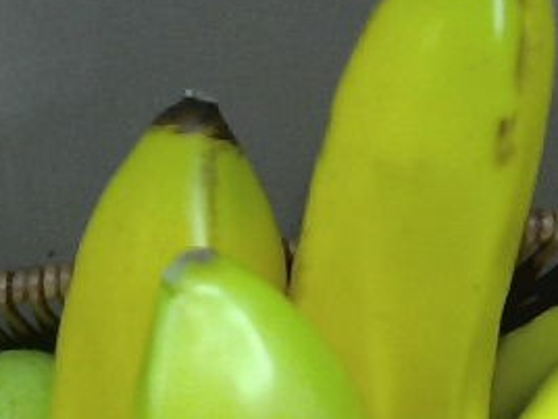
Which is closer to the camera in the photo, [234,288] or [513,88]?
[234,288]

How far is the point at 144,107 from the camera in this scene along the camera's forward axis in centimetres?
22.8

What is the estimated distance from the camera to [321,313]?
0.528ft

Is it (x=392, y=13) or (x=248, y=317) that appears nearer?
(x=248, y=317)

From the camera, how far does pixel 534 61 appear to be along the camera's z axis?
0.150 m

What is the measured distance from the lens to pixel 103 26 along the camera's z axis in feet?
0.733

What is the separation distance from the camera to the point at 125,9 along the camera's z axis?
0.224 meters

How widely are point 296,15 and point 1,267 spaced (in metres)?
0.094

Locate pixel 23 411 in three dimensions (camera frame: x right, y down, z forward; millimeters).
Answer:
(-49, 39, 184)

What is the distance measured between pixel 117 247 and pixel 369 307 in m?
0.042

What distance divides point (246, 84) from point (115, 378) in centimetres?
10.8

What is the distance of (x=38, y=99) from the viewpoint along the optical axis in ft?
0.736

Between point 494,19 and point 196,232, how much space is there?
56 millimetres

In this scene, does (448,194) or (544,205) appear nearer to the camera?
(448,194)

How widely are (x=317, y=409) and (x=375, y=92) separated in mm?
56

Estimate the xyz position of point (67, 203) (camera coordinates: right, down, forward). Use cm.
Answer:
(-5.1, -0.1, 23.0)

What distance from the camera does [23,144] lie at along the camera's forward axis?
22.6cm

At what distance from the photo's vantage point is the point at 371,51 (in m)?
0.157

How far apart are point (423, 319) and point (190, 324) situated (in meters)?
0.051

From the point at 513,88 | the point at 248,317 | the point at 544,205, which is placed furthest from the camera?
the point at 544,205

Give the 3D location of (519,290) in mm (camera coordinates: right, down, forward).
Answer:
(55, 18, 227)

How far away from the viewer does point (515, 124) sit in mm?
151

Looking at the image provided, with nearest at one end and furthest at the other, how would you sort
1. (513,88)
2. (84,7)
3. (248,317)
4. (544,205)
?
(248,317) → (513,88) → (84,7) → (544,205)
